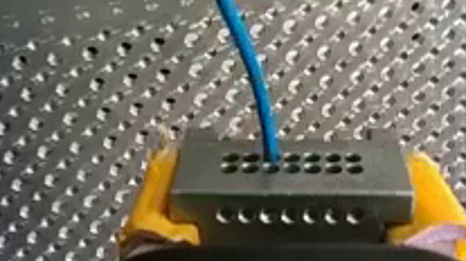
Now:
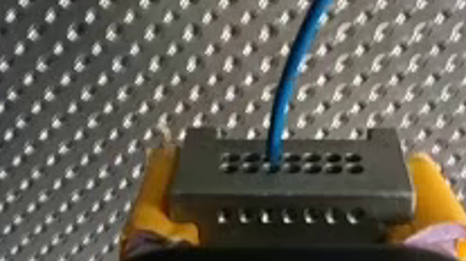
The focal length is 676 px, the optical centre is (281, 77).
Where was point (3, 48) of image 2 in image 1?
out of view
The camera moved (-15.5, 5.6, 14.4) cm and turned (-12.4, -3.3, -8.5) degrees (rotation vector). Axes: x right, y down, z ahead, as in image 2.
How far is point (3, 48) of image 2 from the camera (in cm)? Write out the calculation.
Same point in image 1: out of view, so can't triangulate
Depth by eye ≈ 35.8 cm
